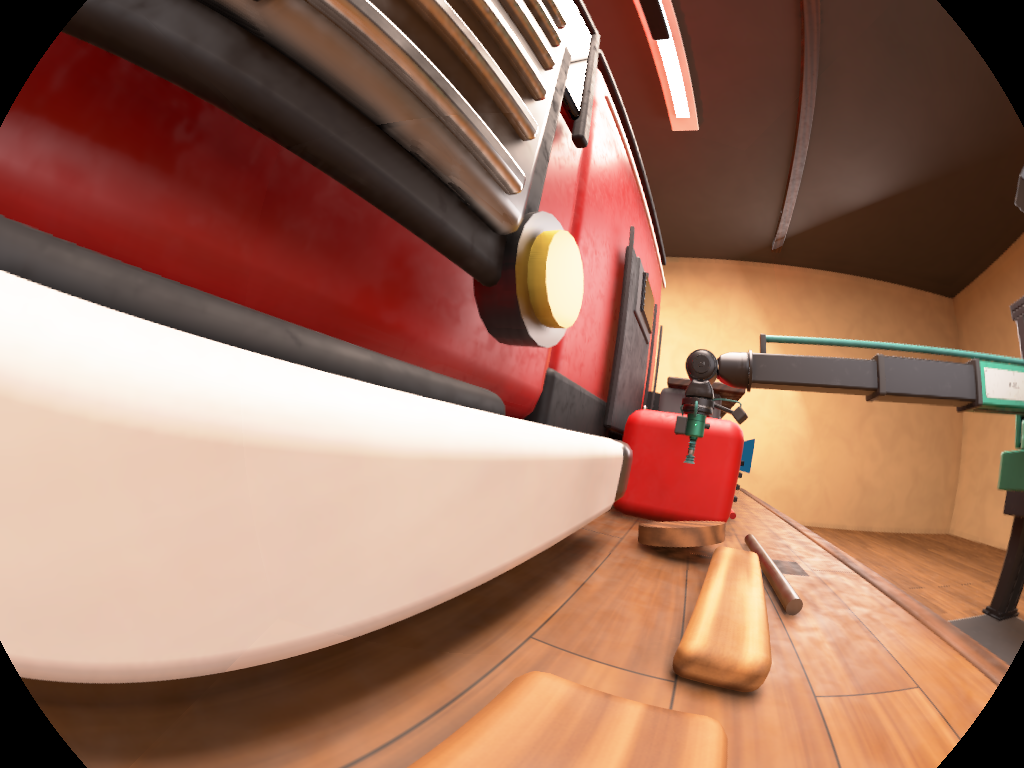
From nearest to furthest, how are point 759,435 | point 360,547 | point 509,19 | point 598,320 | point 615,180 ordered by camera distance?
point 360,547, point 509,19, point 598,320, point 615,180, point 759,435

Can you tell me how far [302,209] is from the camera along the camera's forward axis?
0.225 meters

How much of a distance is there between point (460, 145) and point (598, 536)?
67.8cm

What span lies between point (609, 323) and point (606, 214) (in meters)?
0.337

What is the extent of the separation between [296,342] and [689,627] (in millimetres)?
371

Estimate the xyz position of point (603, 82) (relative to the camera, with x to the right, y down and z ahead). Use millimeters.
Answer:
(327, -1079, 871)

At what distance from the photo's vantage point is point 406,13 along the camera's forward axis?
12.8cm

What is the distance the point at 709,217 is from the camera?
2987mm

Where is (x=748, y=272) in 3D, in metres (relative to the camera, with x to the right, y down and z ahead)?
(2.964, -1.397, 3.466)

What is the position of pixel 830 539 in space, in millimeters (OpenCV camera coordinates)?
(2961, 1446, 1994)

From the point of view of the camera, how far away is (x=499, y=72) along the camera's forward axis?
202 millimetres

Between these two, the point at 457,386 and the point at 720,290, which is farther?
the point at 720,290

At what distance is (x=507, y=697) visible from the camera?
130 millimetres

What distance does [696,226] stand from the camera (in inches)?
126.72

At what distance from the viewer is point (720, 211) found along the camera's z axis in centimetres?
282.6

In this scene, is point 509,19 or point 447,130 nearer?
point 447,130

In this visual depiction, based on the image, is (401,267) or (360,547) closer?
(360,547)

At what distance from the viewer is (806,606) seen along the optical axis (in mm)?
288

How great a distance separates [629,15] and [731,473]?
2539 mm

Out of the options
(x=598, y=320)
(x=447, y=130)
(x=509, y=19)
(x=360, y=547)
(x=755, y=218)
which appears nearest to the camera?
(x=360, y=547)

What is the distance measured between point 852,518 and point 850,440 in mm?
905

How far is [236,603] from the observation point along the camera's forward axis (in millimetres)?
74

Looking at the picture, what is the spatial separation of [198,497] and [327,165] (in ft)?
0.625
